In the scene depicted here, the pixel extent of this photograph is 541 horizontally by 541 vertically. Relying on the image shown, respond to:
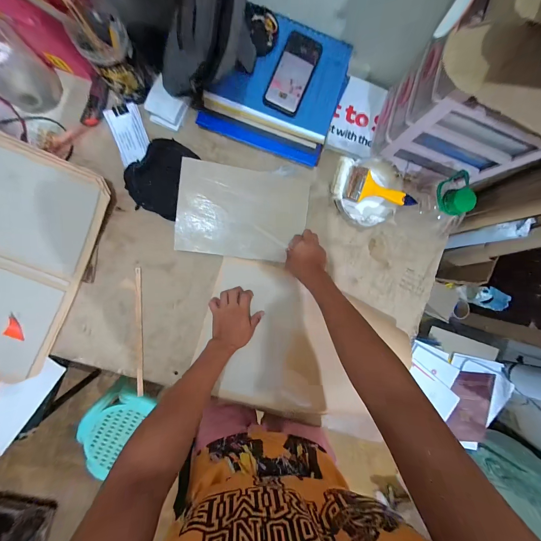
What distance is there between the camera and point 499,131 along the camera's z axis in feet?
1.36

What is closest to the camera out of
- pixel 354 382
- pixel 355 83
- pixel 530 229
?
pixel 354 382

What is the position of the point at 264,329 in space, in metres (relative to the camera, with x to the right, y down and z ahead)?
(-0.016, 0.145, 0.600)

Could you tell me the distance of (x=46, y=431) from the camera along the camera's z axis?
1448mm

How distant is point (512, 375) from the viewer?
0.96 m

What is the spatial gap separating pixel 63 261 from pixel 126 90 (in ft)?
1.27

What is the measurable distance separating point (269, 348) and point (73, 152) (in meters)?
0.63

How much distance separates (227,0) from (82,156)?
42.1cm

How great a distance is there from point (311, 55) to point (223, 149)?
0.896 ft

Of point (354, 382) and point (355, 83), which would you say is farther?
point (355, 83)

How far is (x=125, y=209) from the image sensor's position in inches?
21.72

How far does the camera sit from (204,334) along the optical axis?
574 millimetres

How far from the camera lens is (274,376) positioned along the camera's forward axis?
1.941 feet

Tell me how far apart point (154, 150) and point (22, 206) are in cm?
28.2

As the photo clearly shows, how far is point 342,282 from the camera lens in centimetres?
60.2

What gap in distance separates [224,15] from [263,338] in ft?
1.99

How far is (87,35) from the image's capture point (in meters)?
0.42

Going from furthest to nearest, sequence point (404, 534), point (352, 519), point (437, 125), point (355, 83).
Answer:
1. point (355, 83)
2. point (437, 125)
3. point (352, 519)
4. point (404, 534)

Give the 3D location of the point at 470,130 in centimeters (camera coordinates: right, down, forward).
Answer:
(36.5, -25.4, 43.1)

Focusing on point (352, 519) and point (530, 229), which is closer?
point (352, 519)

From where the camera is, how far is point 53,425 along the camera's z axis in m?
1.45

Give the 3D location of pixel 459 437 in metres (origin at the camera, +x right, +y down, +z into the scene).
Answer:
(0.822, 0.727, 1.057)

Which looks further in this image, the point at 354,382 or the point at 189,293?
the point at 189,293
